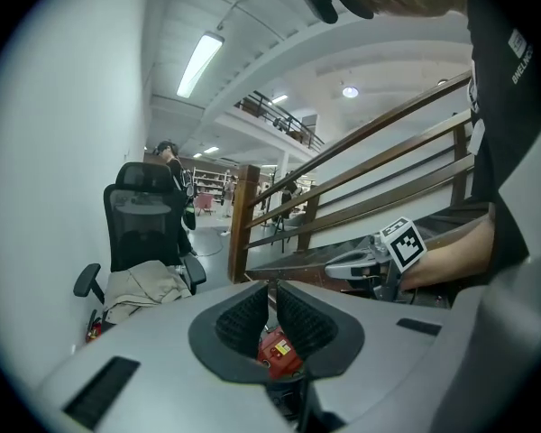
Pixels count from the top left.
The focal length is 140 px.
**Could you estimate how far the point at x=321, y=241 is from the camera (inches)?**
Roughly 91.9 inches

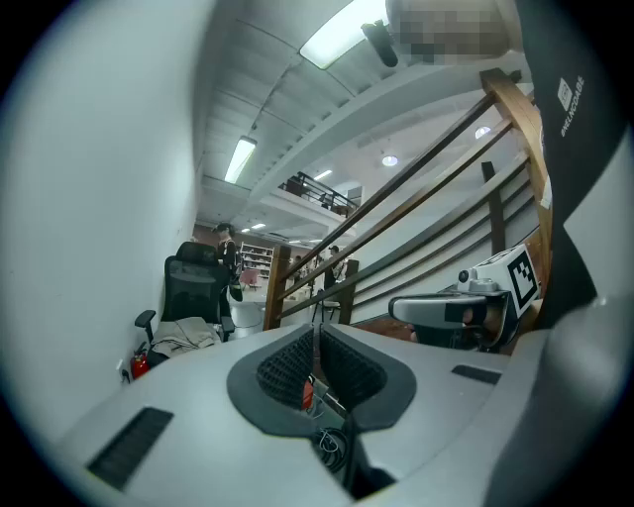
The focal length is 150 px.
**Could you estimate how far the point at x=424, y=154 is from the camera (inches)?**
Roughly 25.8 inches

